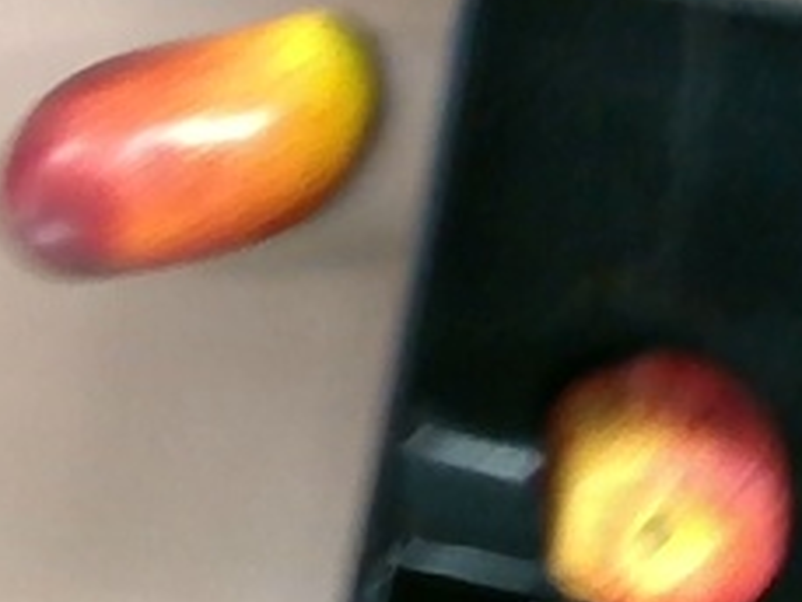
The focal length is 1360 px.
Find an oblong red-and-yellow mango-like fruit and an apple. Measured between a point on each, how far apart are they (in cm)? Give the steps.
Oblong red-and-yellow mango-like fruit: at (190, 148), depth ~ 38.0 cm
Apple: at (667, 460), depth ~ 37.7 cm
Difference across the image ~ 15.9 cm
Depth difference = 38.0 - 37.7 = 0.3 cm
Total distance = sqrt(difference across the image**2 + depth difference**2) = sqrt(15.9**2 + 0.3**2) = 15.9 cm
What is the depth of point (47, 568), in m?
0.500
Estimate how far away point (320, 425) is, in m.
0.463
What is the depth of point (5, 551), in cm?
50.2
